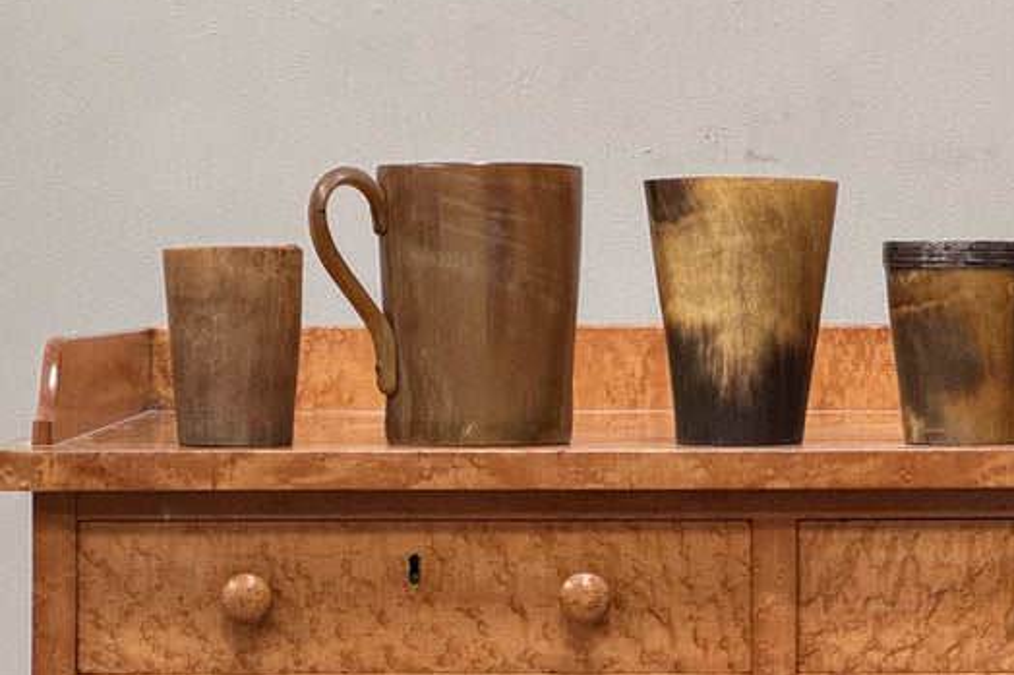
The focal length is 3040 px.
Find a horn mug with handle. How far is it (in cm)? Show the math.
Pixel: (467, 296)
Edge pixels: (436, 163), (502, 443)
Apparent span = sqrt((502 - 436)^2 + (443 - 163)^2) = 288 px
Actual span ≈ 14.6 cm
Distance = focal length * actual span / apparent span = 3040 * 14.6 / 288 = 154.1 cm
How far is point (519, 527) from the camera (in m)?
1.51
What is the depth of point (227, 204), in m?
2.09
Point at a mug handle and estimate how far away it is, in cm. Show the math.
Pixel: (347, 275)
Edge pixels: (331, 171), (389, 395)
Apparent span = sqrt((389 - 331)^2 + (395 - 171)^2) = 231 px
Actual span ≈ 11.8 cm
Distance = focal length * actual span / apparent span = 3040 * 11.8 / 231 = 155.3 cm
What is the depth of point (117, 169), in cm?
208.8
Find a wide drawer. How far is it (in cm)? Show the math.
Pixel: (415, 598)
Edge pixels: (84, 598), (745, 598)
Apparent span = 745 - 84 = 661 px
Actual span ≈ 32.9 cm
Distance = focal length * actual span / apparent span = 3040 * 32.9 / 661 = 151.3 cm
